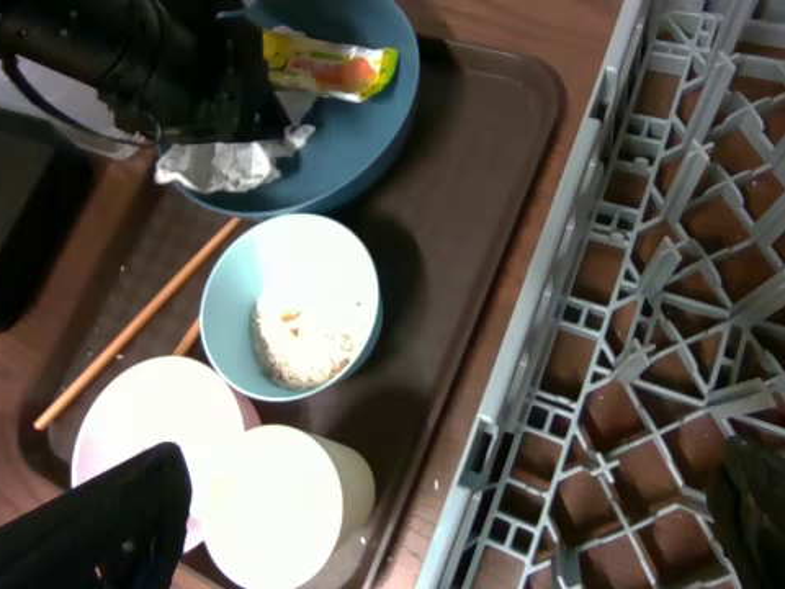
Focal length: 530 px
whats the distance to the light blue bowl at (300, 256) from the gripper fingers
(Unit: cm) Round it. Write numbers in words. twenty-nine centimetres
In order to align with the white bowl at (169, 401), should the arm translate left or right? left
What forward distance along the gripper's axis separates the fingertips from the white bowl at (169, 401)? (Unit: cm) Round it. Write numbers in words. twenty centimetres
